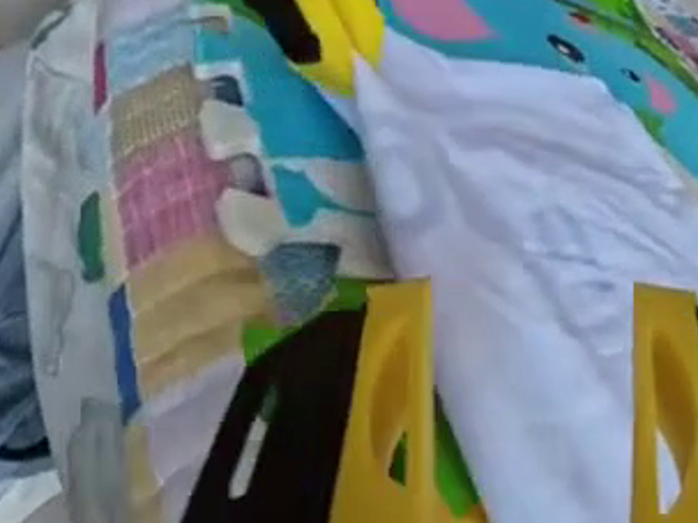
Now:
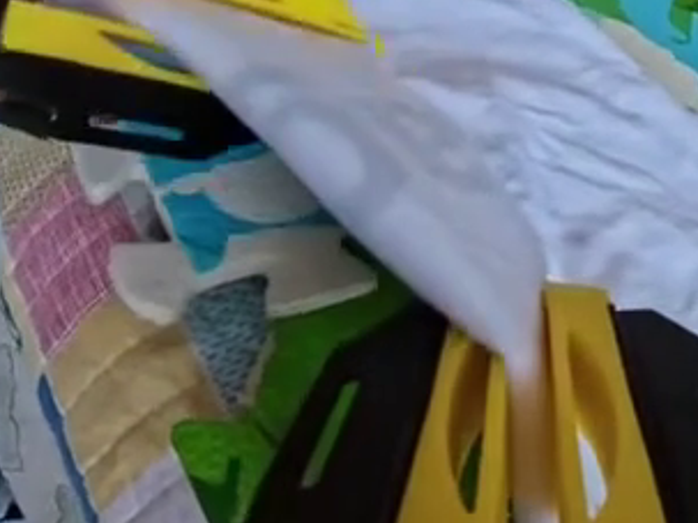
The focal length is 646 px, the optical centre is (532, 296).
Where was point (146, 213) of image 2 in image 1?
[252, 177]
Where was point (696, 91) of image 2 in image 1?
out of view
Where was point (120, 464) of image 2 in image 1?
[179, 361]
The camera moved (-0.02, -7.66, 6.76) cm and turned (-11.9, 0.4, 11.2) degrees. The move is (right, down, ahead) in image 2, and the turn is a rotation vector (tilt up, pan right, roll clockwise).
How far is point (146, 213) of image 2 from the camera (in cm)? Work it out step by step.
Match in image 1: (252, 177)
Lens distortion: too large to triangulate
Depth: about 31.2 cm
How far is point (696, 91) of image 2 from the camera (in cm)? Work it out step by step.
Match in image 1: out of view, so can't triangulate
Depth: about 68.1 cm
